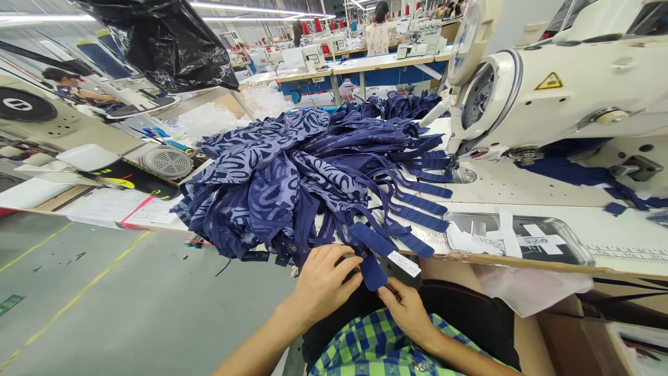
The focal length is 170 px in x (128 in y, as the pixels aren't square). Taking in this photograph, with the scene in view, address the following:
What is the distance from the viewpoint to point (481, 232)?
0.26m

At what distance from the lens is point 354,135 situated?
34.8 cm

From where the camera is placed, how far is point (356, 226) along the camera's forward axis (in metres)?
0.28

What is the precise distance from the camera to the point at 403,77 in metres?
1.43

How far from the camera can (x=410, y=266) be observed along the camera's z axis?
238 millimetres

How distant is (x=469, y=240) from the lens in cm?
25.5

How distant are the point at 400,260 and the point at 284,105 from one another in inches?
30.83

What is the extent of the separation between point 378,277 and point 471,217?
20.1 centimetres

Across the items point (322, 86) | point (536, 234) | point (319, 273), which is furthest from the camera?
point (322, 86)

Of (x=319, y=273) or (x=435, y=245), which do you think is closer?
(x=319, y=273)

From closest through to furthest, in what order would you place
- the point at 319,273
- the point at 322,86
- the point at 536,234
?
the point at 319,273 < the point at 536,234 < the point at 322,86

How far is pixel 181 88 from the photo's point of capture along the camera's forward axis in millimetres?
338

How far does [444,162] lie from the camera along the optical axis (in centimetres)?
37.0

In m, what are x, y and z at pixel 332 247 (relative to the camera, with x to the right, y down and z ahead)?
(-0.014, 0.116, 0.245)

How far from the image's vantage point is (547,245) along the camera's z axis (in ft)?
0.78

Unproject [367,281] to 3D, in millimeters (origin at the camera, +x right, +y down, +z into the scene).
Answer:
(34, 167, 222)

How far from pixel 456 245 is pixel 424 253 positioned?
0.05 metres

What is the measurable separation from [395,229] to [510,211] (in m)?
0.19

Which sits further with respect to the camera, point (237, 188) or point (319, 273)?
point (237, 188)

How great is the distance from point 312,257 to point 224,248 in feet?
0.53

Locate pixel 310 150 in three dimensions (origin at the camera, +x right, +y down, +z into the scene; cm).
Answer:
(-6.9, -10.9, 36.0)

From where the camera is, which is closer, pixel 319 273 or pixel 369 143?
pixel 319 273

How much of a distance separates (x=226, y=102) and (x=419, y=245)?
41.46 inches
